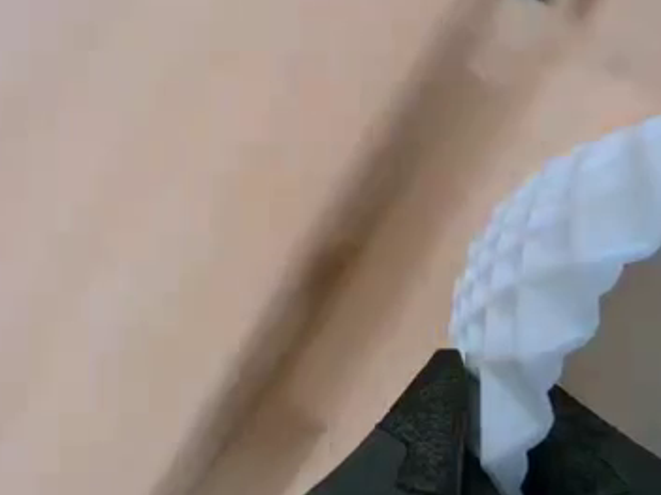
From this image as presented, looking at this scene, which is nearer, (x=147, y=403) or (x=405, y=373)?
(x=147, y=403)

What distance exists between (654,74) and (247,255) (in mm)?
259

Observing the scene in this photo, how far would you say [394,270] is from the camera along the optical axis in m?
0.364

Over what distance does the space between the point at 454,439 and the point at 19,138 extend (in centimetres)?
23.8

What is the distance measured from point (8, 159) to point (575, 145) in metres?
0.279

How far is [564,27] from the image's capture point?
34.6 centimetres

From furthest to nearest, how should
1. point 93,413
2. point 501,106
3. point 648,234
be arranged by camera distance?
point 501,106, point 93,413, point 648,234

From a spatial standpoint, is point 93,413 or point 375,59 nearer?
point 375,59

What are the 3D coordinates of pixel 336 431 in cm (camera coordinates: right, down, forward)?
(0.4, 11.2, 36.8)

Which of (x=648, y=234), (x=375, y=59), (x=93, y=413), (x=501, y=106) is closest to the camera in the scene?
(x=648, y=234)

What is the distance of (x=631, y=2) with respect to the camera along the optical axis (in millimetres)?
336

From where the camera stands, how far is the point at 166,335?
238 mm

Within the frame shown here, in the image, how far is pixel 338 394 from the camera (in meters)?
0.369

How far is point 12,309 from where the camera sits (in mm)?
253

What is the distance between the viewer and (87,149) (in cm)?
24.9

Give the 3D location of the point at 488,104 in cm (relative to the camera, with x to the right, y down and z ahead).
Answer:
(9.4, -8.5, 35.4)

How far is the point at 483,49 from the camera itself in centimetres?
35.7

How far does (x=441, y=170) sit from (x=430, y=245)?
45 mm

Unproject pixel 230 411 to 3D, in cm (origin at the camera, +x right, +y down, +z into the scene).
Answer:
(-6.0, 10.1, 38.5)

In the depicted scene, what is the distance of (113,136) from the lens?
246 millimetres

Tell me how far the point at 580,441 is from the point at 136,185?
0.684ft

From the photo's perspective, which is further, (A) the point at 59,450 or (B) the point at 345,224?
(B) the point at 345,224

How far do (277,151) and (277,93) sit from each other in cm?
2.1
